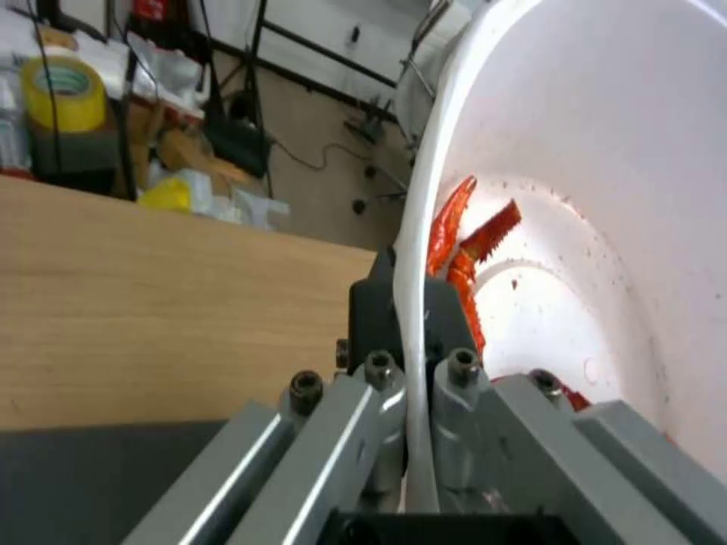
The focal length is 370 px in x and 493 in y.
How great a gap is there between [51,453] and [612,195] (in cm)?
48.5

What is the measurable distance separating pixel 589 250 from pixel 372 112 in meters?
2.809

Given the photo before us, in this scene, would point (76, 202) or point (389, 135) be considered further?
point (389, 135)

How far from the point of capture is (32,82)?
681 mm

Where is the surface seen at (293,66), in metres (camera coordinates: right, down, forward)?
(-0.497, -1.112, 2.634)

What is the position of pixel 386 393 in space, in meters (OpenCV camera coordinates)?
(0.007, 0.025, 0.101)

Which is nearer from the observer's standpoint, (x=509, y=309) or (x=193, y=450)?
(x=509, y=309)

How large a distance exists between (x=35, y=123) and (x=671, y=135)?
934 millimetres

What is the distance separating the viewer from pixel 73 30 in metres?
0.978

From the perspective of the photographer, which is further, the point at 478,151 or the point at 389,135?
the point at 389,135

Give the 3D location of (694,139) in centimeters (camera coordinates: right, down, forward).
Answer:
(18.3, -5.5, 20.2)

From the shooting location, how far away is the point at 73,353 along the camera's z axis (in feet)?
1.279

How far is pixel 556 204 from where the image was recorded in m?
0.235

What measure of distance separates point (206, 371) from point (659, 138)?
1.492 feet

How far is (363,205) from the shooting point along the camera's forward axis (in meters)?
2.205

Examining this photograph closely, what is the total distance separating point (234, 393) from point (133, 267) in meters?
0.186

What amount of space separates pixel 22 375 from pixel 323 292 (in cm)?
37.2

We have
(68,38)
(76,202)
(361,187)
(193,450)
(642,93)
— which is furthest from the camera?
(361,187)

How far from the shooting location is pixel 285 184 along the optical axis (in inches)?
79.43

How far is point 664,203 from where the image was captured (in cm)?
21.8

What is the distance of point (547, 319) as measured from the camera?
0.221 m

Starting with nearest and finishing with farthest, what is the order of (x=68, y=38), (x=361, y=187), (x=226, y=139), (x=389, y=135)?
(x=68, y=38) → (x=226, y=139) → (x=361, y=187) → (x=389, y=135)

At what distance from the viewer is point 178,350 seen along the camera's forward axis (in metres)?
0.444
